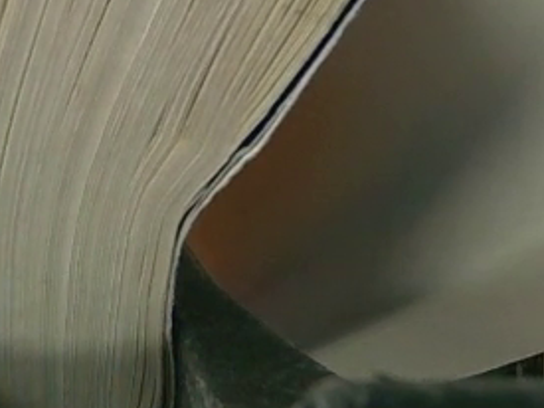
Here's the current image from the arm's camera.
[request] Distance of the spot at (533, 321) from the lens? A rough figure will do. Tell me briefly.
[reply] Around 0.12 m.
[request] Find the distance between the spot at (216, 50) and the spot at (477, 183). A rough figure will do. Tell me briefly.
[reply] 0.05 m
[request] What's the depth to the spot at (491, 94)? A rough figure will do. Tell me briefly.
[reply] Roughly 0.12 m from the viewpoint.
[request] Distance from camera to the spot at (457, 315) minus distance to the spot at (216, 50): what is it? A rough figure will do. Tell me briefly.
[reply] Approximately 0.05 m.
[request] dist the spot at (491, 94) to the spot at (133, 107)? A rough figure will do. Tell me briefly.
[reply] About 0.06 m apart.
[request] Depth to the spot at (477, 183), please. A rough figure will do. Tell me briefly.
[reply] Roughly 0.12 m from the viewpoint.
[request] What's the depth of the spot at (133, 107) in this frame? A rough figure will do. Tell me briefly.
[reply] Maybe 0.08 m.
